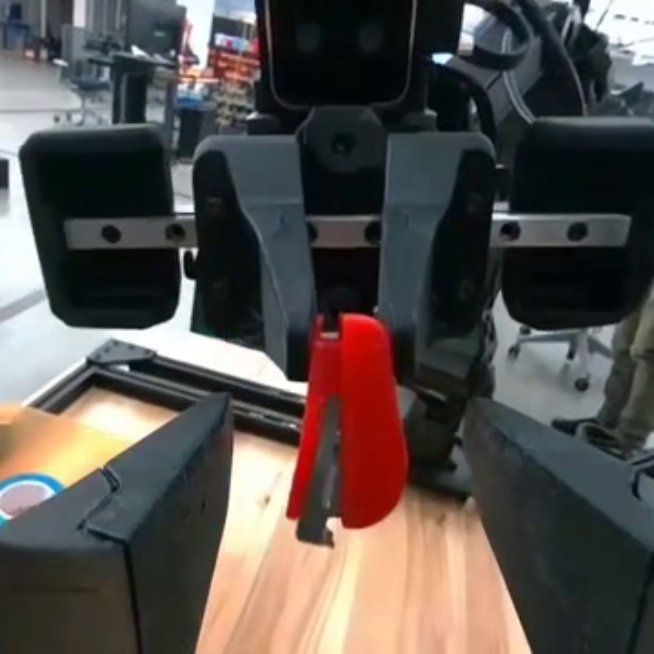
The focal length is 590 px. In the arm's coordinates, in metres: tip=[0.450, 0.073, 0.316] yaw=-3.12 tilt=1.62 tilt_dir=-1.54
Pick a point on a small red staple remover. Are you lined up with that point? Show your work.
Small red staple remover: pixel (347, 482)
Where the gripper would land if lowered vertically: (356, 434)
Offset right in the picture ≈ 0.000 m
Offset up in the picture ≈ -0.004 m
Picture right, in the arm's axes = (cos(yaw), sin(yaw)) = (cos(-3.12), sin(-3.12)) = (-1.000, -0.022)
Picture up, in the arm's axes = (-sin(yaw), cos(yaw)) = (0.022, -1.000)
Move = offset right * picture right + offset up * picture up = 0.000 * (-1.000, -0.022) + (-0.004) * (0.022, -1.000) = (0.000, 0.004) m
Goal = tip + move = (0.450, 0.073) + (0.000, 0.004) = (0.450, 0.077) m
Length of the move = sqrt(0.000^2 + 0.004^2) = 0.004 m
Lined up (within 0.02 m)? 0.004 < 0.02, so yes
